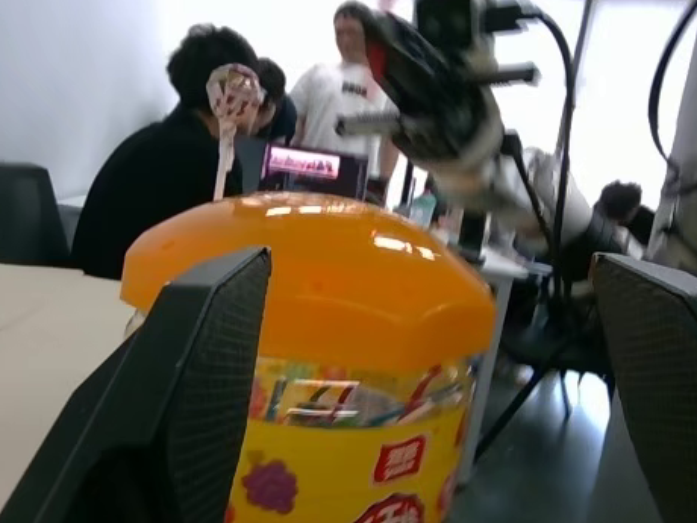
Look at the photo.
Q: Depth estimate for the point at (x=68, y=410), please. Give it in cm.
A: approx. 6.6 centimeters
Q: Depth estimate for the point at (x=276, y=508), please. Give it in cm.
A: approx. 18.3 centimeters
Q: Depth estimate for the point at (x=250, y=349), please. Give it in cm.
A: approx. 9.6 centimeters
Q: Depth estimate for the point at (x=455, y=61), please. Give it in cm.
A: approx. 35.6 centimeters
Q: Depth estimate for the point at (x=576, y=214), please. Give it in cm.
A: approx. 42.0 centimeters
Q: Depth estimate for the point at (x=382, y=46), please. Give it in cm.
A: approx. 32.3 centimeters
